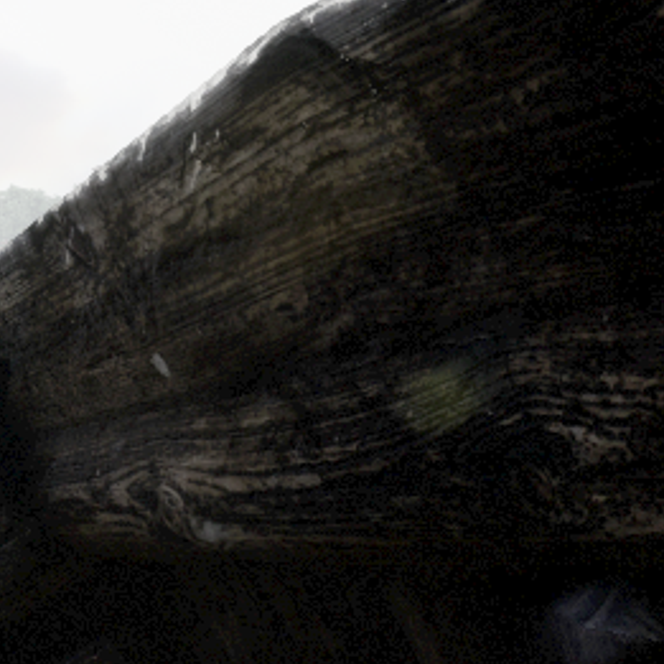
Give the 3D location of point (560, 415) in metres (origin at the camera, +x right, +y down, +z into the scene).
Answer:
(0.27, 0.10, 0.94)

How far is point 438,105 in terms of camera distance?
956mm

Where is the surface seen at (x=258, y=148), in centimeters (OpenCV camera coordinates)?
(-9, -23, 118)

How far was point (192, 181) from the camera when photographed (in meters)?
1.30

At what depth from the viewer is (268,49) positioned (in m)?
1.09

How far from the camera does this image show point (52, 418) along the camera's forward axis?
221cm

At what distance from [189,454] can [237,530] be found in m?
0.17

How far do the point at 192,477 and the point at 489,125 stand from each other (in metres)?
0.95

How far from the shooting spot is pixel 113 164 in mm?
1402

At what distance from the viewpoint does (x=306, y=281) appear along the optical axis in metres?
1.22

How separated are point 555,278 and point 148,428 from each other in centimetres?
109

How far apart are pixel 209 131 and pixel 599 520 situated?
2.41ft

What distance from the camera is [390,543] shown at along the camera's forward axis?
1282mm

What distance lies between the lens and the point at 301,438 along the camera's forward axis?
1.33 meters

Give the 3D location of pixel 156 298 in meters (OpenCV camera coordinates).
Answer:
(-0.29, -0.05, 1.52)

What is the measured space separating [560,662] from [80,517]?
4.32 feet

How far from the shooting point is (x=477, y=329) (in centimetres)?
105

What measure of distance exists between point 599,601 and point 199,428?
81 cm
